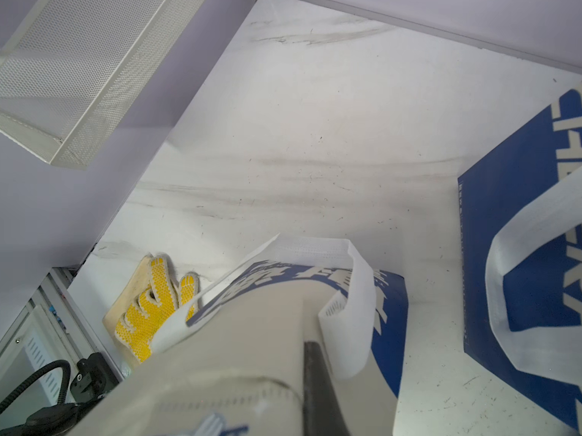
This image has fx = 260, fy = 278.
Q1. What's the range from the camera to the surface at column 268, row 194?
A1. 42.2 cm

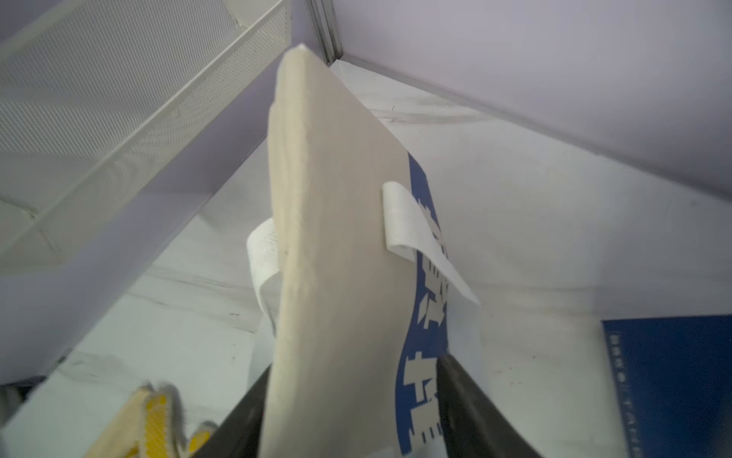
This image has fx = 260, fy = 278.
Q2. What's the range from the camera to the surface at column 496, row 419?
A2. 6.4 cm

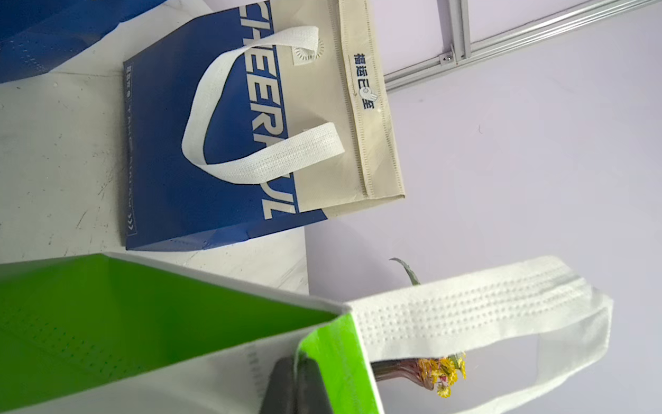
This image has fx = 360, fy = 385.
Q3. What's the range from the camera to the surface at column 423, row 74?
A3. 80.3 cm

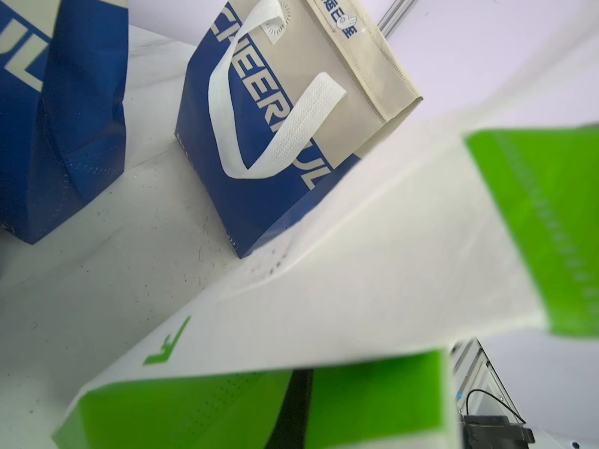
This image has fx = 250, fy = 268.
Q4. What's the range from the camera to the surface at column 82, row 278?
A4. 25.2 cm

